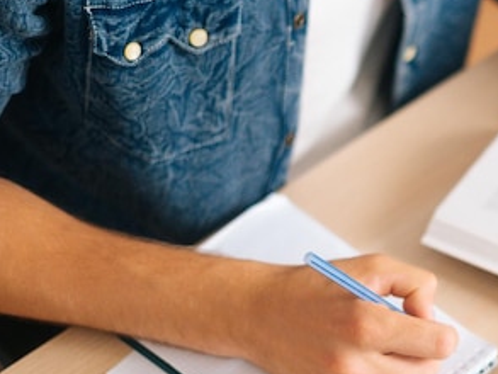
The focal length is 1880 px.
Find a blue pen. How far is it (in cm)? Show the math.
Position in the image: (345, 281)
Endpoints: (306, 255), (401, 311)
Size in pixels = sqrt((401 - 306)**2 + (311 - 255)**2) = 110 px
Actual size ~ 5.8 cm
Distance = focal length * actual size / size in pixels = 1880 * 5.8 / 110 = 99.1 cm
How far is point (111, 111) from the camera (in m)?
1.10
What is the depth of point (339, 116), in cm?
130.3
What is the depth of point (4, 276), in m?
1.03
